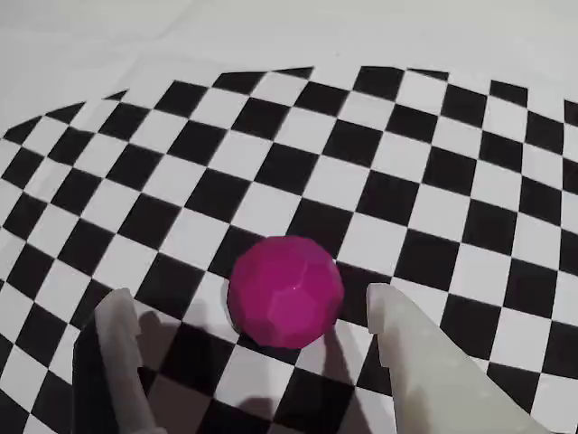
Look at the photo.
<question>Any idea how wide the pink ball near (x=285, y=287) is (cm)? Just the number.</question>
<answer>3.3</answer>
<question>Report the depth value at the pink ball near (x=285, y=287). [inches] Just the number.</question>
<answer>5.2</answer>
